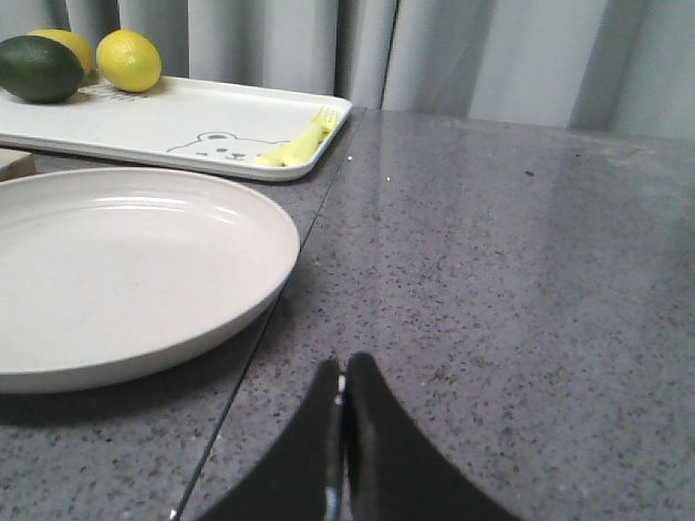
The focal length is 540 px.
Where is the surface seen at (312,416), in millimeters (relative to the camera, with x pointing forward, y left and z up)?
(88, 6, -25)

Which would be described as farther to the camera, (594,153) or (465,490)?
(594,153)

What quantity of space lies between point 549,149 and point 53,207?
1.508ft

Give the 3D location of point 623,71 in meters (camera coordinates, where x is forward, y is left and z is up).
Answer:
(0.638, -0.321, 0.220)

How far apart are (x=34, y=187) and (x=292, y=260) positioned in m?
0.180

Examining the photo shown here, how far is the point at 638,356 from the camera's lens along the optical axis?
0.861 feet

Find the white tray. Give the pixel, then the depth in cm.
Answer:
(192, 123), 54.0 cm

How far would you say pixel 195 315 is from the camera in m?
0.255

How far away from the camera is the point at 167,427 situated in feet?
0.659

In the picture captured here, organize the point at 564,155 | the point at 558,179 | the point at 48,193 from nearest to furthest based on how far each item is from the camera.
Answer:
the point at 48,193, the point at 558,179, the point at 564,155

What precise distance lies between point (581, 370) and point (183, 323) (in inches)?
7.17

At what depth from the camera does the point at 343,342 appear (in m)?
0.254

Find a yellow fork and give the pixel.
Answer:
(301, 142)

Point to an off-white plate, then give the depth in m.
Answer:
(113, 274), 0.284 m

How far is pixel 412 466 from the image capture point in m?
0.074

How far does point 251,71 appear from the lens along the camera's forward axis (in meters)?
0.702

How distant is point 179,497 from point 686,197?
46.6 centimetres

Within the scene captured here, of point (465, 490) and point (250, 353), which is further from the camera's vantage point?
point (250, 353)

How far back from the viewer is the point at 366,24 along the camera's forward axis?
2.077 feet

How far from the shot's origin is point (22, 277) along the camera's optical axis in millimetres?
276
